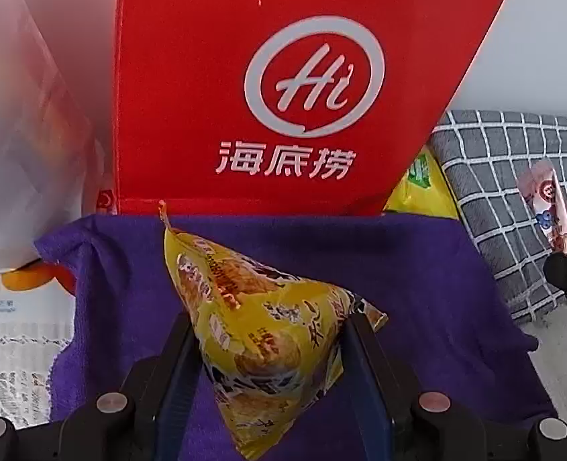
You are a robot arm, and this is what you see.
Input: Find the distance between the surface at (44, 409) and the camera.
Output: Around 20.0 centimetres.
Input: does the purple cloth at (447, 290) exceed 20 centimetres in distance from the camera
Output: Yes.
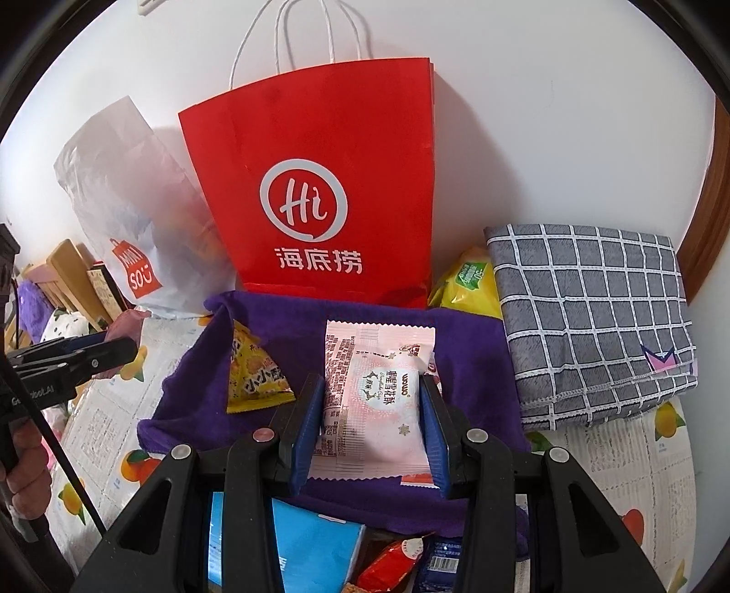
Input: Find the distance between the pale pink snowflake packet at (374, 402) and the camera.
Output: Around 10.6 centimetres.
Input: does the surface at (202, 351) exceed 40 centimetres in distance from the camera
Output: No.
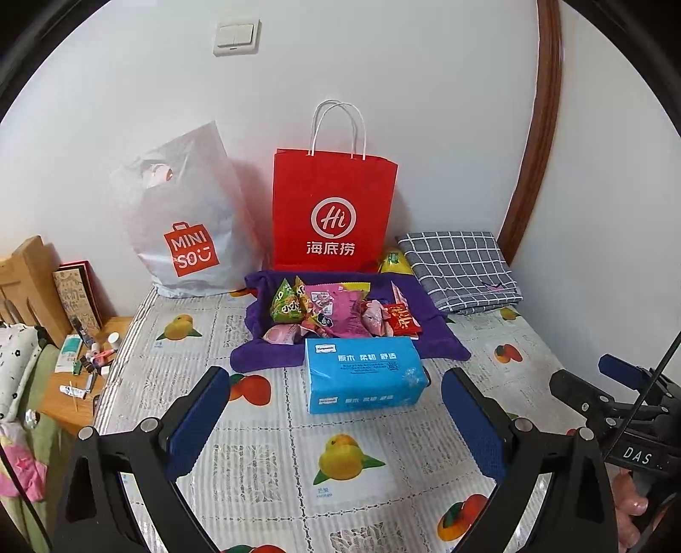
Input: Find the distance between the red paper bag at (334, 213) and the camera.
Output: Around 46.6 centimetres.
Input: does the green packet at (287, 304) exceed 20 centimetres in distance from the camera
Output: Yes.
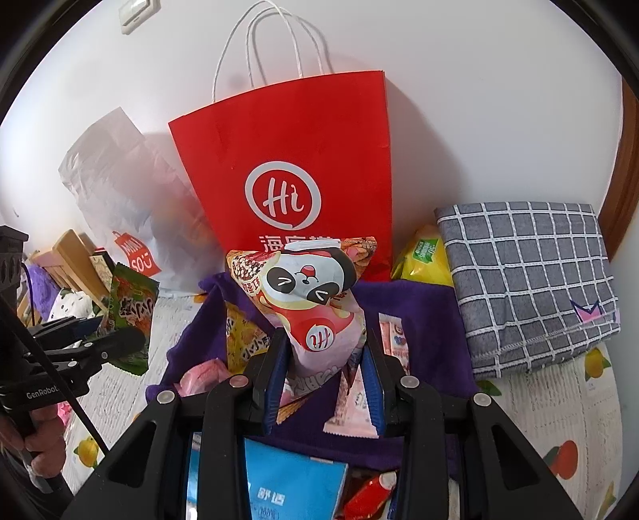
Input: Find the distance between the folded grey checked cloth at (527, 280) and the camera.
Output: Around 24.1 centimetres.
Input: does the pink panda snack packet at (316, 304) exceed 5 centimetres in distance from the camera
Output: Yes.
